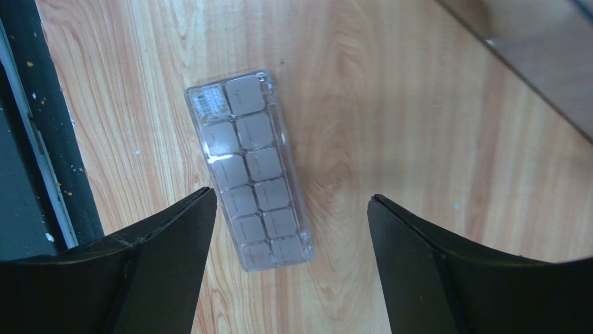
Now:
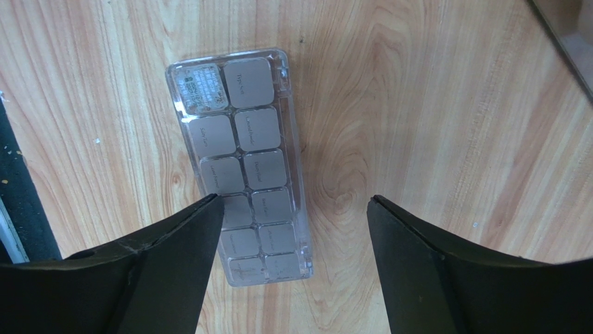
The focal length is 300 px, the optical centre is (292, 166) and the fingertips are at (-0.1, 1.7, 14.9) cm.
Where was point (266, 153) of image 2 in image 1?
[262, 150]
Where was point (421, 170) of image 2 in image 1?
[396, 158]
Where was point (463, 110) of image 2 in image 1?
[421, 103]
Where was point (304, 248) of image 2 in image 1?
[304, 234]
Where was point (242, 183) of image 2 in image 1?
[246, 176]
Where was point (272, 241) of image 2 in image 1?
[275, 227]
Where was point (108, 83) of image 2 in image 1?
[144, 107]
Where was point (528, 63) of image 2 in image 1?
[466, 61]
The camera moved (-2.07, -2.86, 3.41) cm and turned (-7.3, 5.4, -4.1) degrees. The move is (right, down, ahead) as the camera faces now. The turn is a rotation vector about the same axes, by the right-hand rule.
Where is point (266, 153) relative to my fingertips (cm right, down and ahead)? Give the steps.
In image 1: (262, 150)
Lens distortion: small
With the camera's turn undone = (262, 150) rotated by (7.3, -5.4, 4.1) degrees = (235, 107)
Parallax in y = 107 − 153 = -46 px
Pixels from centre = 107 − 166 = -59 px
Depth = (focal length × move down − pixels from centre × move ahead) / parallax = (300 × (-2.86) − (-59) × 3.41) / (-46) = (-858 − (-201.19)) / (-46) = -656.81 / (-46) = 14.3 cm
Right of the camera = (x − centre x) × depth / focal length = (266 − 292) × 14.3 / 300 = -1.2 cm
Down from the camera = (y − centre y) × depth / focal length = (153 − 166) × 14.3 / 300 = -0.6 cm
Offset = (right, down, depth) − fingertips = (-1.2, -0.6, 14.3) − (-0.1, 1.7, 14.9) = (-1.1, -2.3, -0.6) cm
Is that point where the fingertips would close? no
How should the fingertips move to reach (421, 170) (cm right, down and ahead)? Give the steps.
In image 1: (396, 158)
Lens distortion: small
With the camera's turn undone = (396, 158) rotated by (7.3, -5.4, 4.1) degrees = (368, 127)
Parallax in x = 368 − 421 = -53 px
Pixels from centre = 368 − 292 = 76 px
Depth = (focal length × move right − pixels from centre × move ahead) / parallax = (300 × (-2.07) − 76 × 3.41) / (-53) = (-621 − 259.16) / (-53) = -880.16 / (-53) = 16.6 cm
Right of the camera = (x − centre x) × depth / focal length = (421 − 292) × 16.6 / 300 = 7.1 cm
Down from the camera = (y − centre y) × depth / focal length = (170 − 166) × 16.6 / 300 = 0.2 cm
Offset = (right, down, depth) − fingertips = (7.1, 0.2, 16.6) − (-0.1, 1.7, 14.9) = (7.2, -1.5, 1.7) cm
Is that point where the fingertips would close? no
